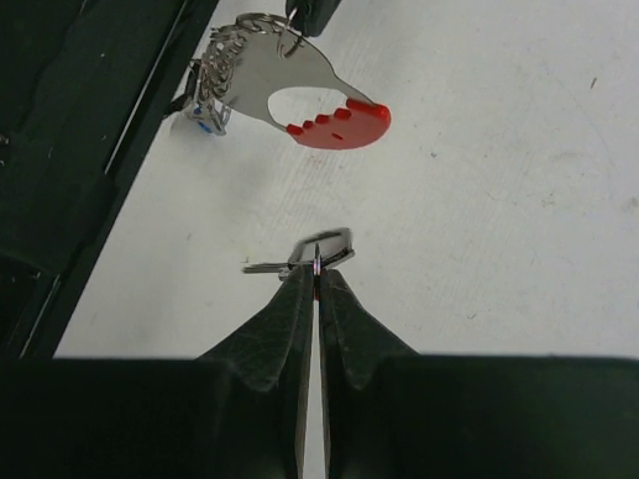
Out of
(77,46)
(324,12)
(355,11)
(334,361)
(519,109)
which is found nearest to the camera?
(334,361)

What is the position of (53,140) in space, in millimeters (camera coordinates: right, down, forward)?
(-203, -76, 369)

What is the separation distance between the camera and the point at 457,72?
1.426ft

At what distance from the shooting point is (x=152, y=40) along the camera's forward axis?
0.379m

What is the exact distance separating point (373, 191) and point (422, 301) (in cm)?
11.0

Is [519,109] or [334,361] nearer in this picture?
[334,361]

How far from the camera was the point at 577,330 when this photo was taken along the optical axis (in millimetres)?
482

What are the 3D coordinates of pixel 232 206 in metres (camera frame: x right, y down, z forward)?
(-0.071, -0.027, 0.401)

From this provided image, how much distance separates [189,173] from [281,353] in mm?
331

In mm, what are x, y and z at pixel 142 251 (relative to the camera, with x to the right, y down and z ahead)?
(-141, 9, 389)

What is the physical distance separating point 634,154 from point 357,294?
31.9cm

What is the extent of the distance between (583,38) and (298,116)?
295 mm

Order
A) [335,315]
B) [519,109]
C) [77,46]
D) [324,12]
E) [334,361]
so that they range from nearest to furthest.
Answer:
[334,361], [335,315], [324,12], [77,46], [519,109]

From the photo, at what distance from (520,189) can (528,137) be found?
0.050 meters

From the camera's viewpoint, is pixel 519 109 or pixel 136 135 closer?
pixel 136 135

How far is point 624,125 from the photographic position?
0.477 m

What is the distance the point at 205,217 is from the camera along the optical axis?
0.397m

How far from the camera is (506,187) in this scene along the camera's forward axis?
1.488 ft

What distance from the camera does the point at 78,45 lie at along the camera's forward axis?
0.366m

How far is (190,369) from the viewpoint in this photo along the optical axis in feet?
0.113

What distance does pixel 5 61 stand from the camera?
1.168ft

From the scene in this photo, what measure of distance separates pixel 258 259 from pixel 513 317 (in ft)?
0.819

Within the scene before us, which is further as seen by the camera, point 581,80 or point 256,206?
point 581,80
